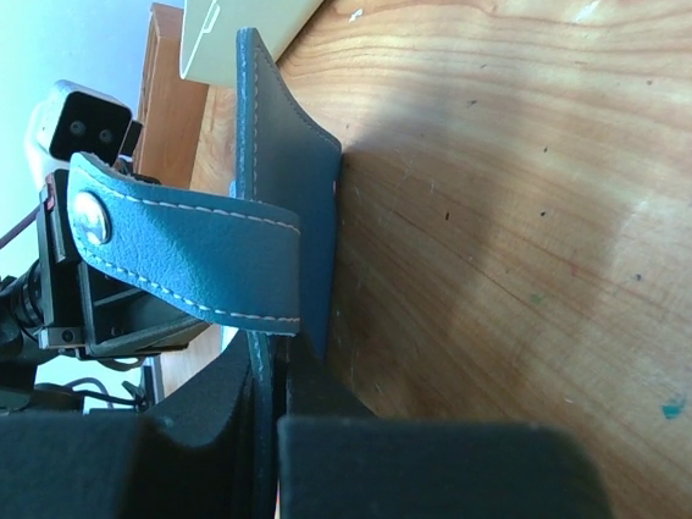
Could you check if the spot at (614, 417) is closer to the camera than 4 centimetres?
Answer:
no
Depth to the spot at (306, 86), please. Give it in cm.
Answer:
23
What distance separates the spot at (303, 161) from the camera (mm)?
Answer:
146
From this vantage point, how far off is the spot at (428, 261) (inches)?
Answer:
5
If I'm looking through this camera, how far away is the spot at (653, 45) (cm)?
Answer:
9
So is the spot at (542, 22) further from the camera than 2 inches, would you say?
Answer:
yes
